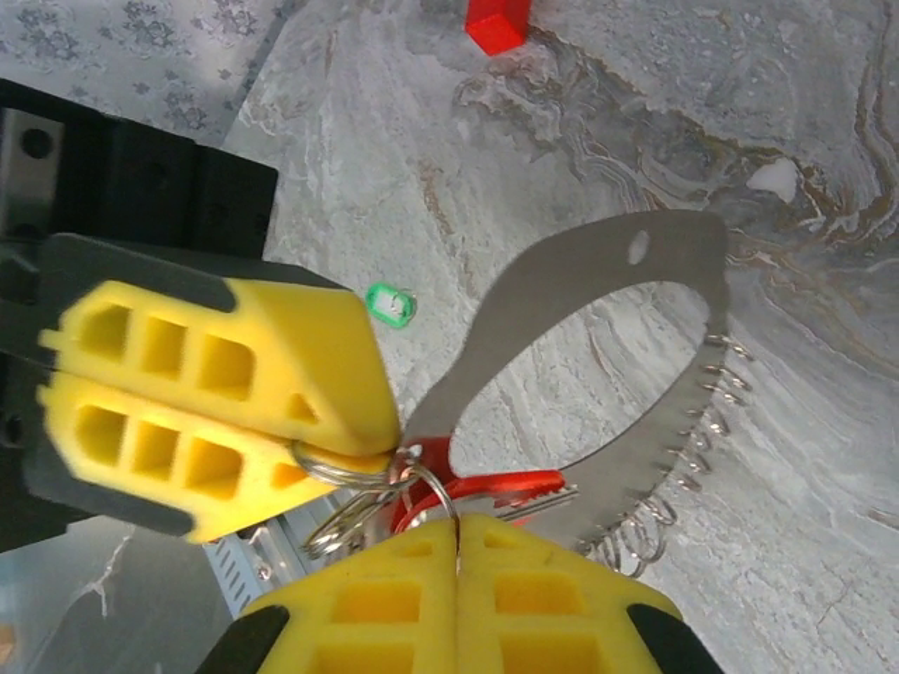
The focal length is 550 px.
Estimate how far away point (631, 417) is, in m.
0.261
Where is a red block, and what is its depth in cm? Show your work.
Location: (495, 21)
Edges: (465, 28), (526, 28)
Apparent size = 526 - 465 = 61 px
Physical size ≈ 3.9 cm
Distance from the camera = focal length * physical size / apparent size = 550 * 3.9 / 61 = 35.2 cm
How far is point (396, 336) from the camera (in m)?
0.367
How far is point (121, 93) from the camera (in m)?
0.557
